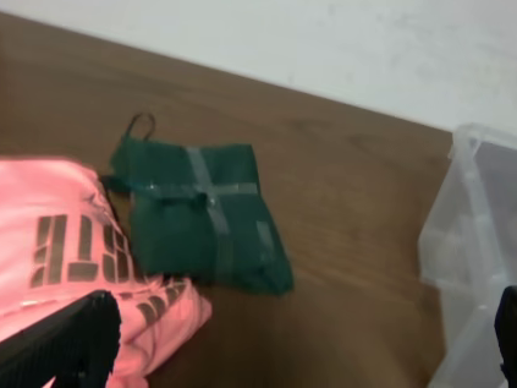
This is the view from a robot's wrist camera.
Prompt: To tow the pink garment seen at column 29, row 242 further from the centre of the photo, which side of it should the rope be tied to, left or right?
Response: left

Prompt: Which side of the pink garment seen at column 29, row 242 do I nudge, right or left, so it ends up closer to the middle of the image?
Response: left

